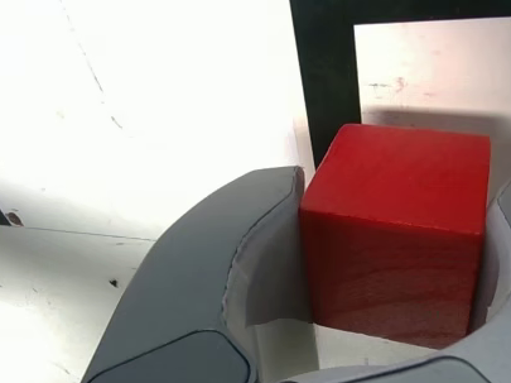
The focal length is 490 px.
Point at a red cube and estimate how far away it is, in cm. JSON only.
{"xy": [398, 233], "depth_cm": 10.2}
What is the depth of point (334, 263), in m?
0.112
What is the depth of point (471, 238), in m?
0.097
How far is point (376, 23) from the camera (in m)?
0.138
